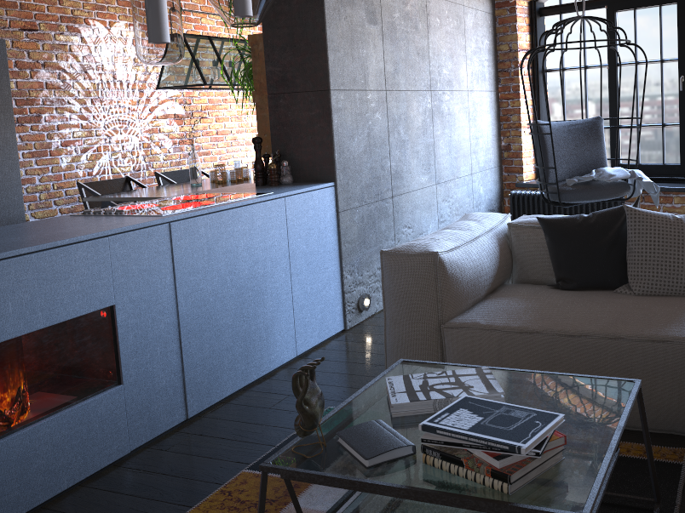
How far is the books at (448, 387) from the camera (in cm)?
210.8
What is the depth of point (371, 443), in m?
1.790
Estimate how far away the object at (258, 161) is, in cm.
414.3
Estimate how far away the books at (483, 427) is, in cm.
170.0
